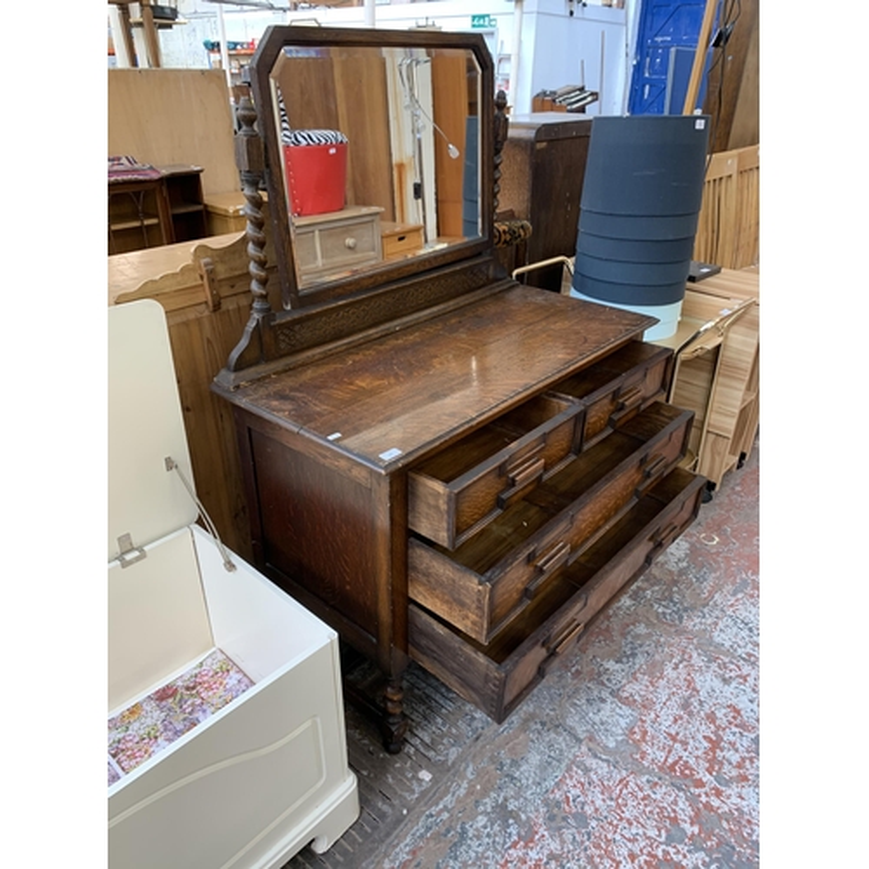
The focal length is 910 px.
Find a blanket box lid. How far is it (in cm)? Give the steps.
Pixel: (143, 431)
Edges: (139, 303), (146, 543)
Span in the image = sqrt((146 - 139)^2 + (543 - 303)^2) = 240 px
Actual span ≈ 44.5 cm
Distance = focal length * actual span / span in the image = 910 * 44.5 / 240 = 168.7 cm
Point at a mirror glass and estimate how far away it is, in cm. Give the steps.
Pixel: (376, 155)
Edges: (362, 271), (391, 46)
Span in the image = sqrt((391 - 362)^2 + (271 - 46)^2) = 227 px
Actual span ≈ 45.2 cm
Distance = focal length * actual span / span in the image = 910 * 45.2 / 227 = 181.2 cm
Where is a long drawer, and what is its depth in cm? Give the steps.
Pixel: (557, 603)
Edges: (449, 683), (703, 489)
Span in the image = sqrt((703 - 449)^2 + (683 - 489)^2) = 320 px
Actual span ≈ 62.0 cm
Distance = focal length * actual span / span in the image = 910 * 62.0 / 320 = 176.3 cm
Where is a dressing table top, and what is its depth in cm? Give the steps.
Pixel: (438, 376)
Edges: (237, 404), (647, 317)
Span in the image = sqrt((647 - 237)^2 + (404 - 317)^2) = 419 px
Actual span ≈ 79.0 cm
Distance = focal length * actual span / span in the image = 910 * 79.0 / 419 = 171.6 cm
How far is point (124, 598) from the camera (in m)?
1.770
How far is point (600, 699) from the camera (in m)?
2.085
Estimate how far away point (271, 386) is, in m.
1.663
